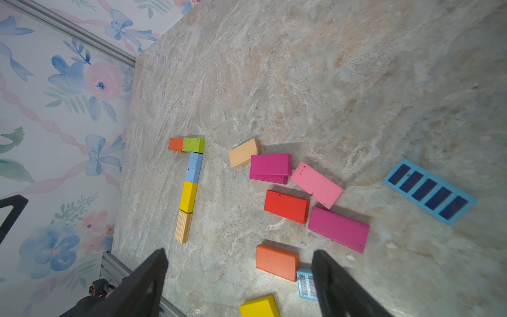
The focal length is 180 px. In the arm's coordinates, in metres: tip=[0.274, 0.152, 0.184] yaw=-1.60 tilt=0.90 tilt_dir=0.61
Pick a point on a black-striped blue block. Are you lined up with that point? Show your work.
Black-striped blue block: at (429, 191)
Going straight down, the gripper lands at: (321, 226)
Gap right in the image ≈ 0.100 m
Gap up in the image ≈ 0.038 m
Image right, in the arm's axes = (cos(yaw), sin(yaw)) = (cos(-1.60), sin(-1.60)) = (-0.029, -1.000)
Image up, in the arm's axes = (-sin(yaw), cos(yaw)) = (1.000, -0.029)
Move = gap right × image right + gap up × image up = 0.100 × (-0.029, -1.000) + 0.038 × (1.000, -0.029) = (0.035, -0.101) m
New position = tip + move = (0.274, 0.152) + (0.035, -0.101) = (0.309, 0.051) m
Distance to move = √(0.035² + (-0.101)²) = 0.107 m
Lined up (within 0.02 m)? 0.107 ≥ 0.02, so no
